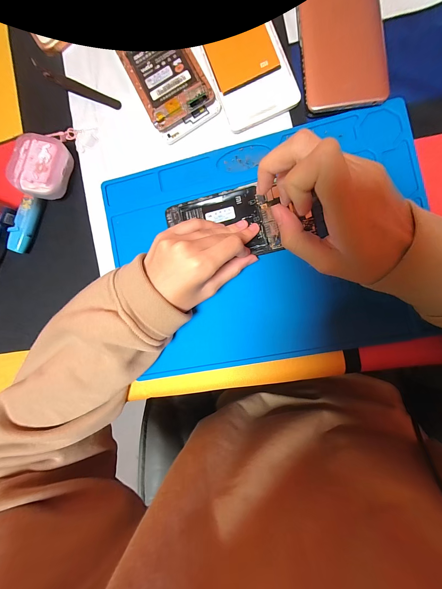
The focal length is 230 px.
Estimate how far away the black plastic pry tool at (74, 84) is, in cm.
26.9
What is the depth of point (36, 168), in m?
0.25
